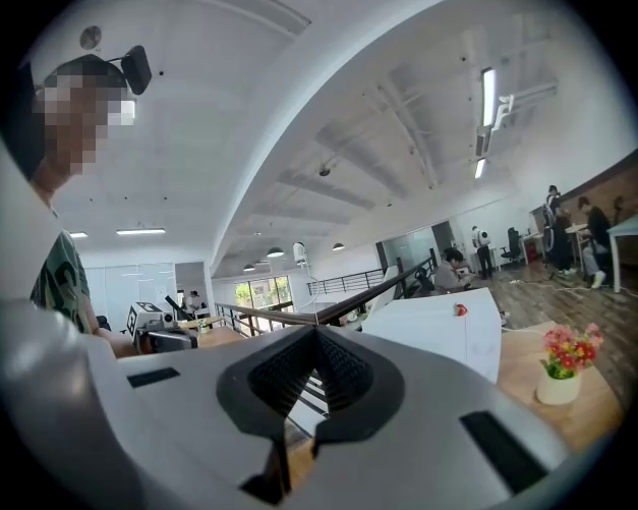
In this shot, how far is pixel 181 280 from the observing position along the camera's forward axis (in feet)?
12.503

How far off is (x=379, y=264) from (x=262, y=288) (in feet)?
16.465

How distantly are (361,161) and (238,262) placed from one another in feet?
19.866

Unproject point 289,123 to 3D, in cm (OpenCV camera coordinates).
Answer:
(-18.3, -82.1, 77.5)

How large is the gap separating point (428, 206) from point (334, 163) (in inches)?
177.76

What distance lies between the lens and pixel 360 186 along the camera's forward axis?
4.605 meters

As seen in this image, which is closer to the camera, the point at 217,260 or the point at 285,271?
the point at 217,260

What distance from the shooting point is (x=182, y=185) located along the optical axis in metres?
2.550

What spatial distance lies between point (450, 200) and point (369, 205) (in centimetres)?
308.7

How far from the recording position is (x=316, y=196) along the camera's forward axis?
465.5 centimetres

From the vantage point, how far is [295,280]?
21.510 ft

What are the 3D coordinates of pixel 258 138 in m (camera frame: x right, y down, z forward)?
(-0.577, -1.117, 1.209)

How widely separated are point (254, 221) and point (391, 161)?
4.371 meters

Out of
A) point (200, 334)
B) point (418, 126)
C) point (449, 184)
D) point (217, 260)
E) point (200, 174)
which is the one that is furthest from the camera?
point (449, 184)

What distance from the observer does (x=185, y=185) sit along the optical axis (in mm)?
2585

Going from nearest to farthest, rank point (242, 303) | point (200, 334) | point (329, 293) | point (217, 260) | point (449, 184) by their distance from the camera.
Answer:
point (200, 334) < point (217, 260) < point (449, 184) < point (242, 303) < point (329, 293)

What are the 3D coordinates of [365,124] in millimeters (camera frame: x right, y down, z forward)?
(844, -2329, 2189)

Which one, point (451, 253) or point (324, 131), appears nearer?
point (451, 253)

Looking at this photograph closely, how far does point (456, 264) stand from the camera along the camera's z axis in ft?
5.194

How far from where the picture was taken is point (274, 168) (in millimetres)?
1145

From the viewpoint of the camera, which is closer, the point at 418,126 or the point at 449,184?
the point at 418,126

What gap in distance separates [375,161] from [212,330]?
15.236 feet

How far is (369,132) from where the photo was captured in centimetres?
238.7
